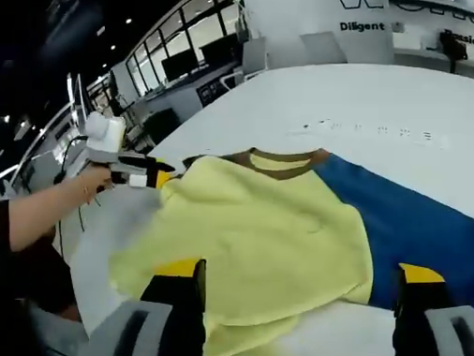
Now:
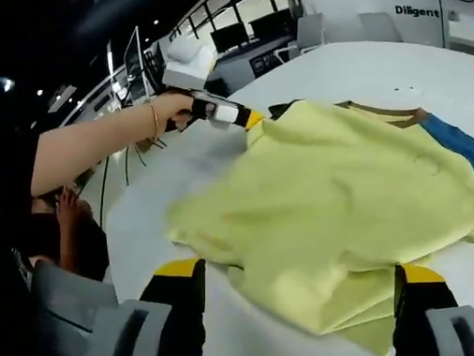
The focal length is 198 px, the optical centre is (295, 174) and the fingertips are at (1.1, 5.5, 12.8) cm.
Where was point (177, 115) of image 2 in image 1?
[103, 182]
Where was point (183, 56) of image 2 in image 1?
[96, 133]
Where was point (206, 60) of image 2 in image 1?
[115, 135]
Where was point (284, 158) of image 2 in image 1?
[186, 218]
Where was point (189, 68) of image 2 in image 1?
[103, 144]
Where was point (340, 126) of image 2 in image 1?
[231, 183]
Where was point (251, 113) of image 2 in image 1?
[158, 176]
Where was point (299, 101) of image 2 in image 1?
[199, 160]
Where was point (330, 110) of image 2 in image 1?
[224, 167]
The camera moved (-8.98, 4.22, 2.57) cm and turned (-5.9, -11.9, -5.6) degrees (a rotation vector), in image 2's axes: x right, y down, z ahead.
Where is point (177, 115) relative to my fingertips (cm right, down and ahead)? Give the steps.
Match in image 1: (103, 182)
Lens distortion: too large to triangulate
Depth by eye: about 23.9 cm
Right of the camera: about -17.1 cm
Down from the camera: about -8.6 cm
From the fingertips = (right, down, depth) - fingertips = (-17.1, -8.6, 23.9) - (1.1, 5.5, 12.8) = (-18.2, -14.1, 11.1) cm
Is that point where the fingertips would close? no
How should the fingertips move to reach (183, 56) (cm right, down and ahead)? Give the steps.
Match in image 1: (96, 133)
Lens distortion: too large to triangulate
Depth by eye: about 18.7 cm
Right of the camera: about -14.3 cm
Down from the camera: about -15.0 cm
From the fingertips = (right, down, depth) - fingertips = (-14.3, -15.0, 18.7) - (1.1, 5.5, 12.8) = (-15.4, -20.5, 5.9) cm
Is that point where the fingertips would close? no
